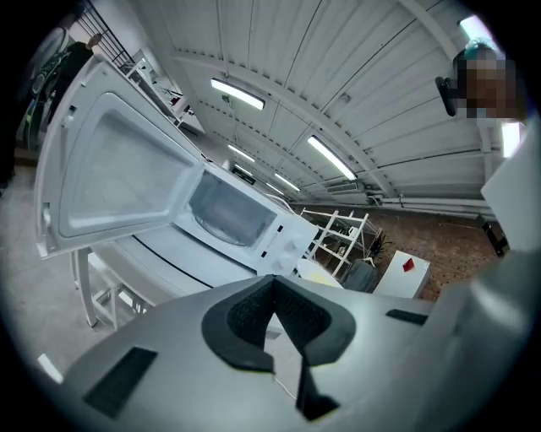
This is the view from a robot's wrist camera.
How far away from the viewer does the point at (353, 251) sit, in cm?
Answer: Roughly 237.6 cm.
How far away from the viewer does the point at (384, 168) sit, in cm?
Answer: Roughly 176.5 cm.
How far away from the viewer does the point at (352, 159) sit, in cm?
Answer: Roughly 216.6 cm.
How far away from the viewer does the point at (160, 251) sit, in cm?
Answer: Roughly 23.2 cm.
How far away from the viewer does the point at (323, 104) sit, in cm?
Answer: Roughly 149.0 cm.
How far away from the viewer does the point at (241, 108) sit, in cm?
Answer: Roughly 250.3 cm.
